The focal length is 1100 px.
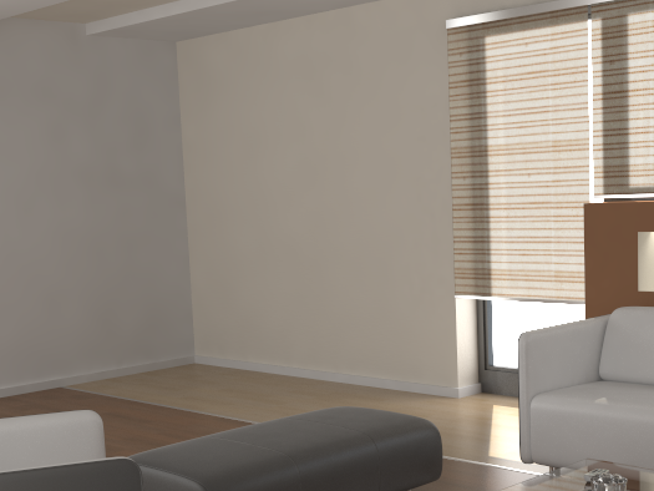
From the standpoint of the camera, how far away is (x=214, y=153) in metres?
8.47

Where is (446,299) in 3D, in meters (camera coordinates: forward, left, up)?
(6.92, -0.75, -0.34)

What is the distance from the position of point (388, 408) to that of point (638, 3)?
2.70m

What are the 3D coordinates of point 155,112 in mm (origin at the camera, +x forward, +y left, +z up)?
(8569, 1313, 1007)

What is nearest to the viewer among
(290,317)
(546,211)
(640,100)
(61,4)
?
(640,100)

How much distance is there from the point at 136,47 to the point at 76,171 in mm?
1079

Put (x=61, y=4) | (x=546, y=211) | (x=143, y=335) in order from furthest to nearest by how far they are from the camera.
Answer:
(x=143, y=335) > (x=61, y=4) > (x=546, y=211)

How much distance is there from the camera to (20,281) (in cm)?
777

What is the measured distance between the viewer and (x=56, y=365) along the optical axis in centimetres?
796

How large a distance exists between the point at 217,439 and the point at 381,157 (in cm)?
319

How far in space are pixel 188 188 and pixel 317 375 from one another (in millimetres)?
1937

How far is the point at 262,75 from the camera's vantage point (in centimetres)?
802

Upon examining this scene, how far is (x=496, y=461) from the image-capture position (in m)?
5.26

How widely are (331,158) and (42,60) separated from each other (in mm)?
2171

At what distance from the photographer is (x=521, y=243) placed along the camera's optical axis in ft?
21.2

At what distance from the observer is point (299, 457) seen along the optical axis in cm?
420

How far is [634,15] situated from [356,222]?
2.36m

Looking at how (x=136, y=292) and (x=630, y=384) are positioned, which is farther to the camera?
(x=136, y=292)

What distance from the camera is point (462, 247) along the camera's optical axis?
6.78 meters

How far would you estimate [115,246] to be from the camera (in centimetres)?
831

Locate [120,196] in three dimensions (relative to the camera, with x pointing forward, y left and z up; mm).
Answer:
(8342, 1546, 363)

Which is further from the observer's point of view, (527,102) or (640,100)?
(527,102)

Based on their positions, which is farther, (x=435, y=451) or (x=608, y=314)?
(x=608, y=314)
